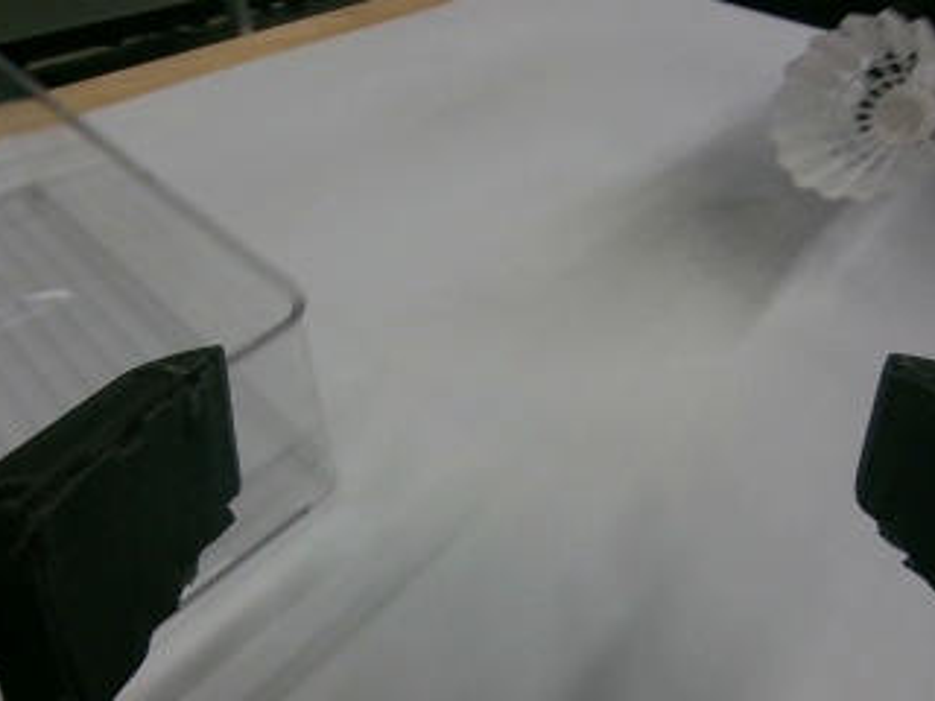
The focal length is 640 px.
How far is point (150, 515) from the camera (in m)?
0.069
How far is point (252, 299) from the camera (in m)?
0.174
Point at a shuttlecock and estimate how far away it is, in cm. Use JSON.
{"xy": [869, 97], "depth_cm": 24.0}
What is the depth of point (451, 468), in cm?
21.6
